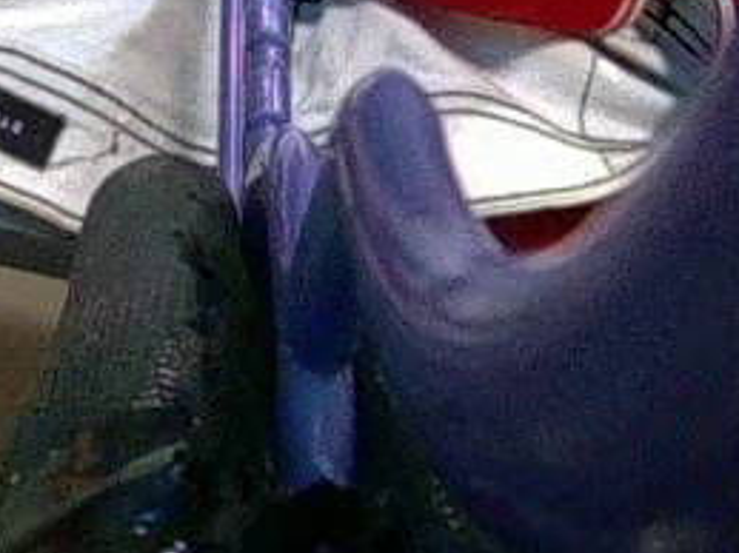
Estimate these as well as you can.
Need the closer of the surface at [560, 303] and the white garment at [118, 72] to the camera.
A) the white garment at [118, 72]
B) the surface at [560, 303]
B) the surface at [560, 303]
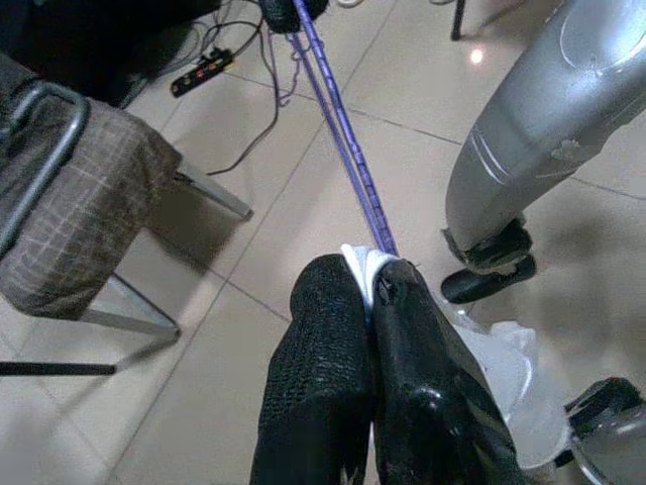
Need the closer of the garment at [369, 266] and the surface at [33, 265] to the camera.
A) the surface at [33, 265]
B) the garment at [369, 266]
B) the garment at [369, 266]
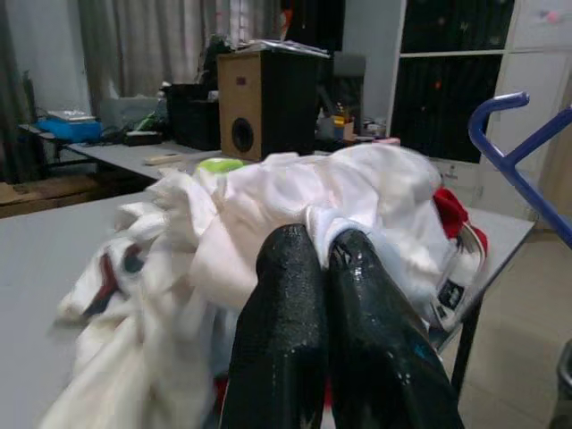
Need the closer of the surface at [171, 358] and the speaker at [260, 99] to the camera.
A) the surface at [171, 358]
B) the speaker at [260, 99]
A) the surface at [171, 358]
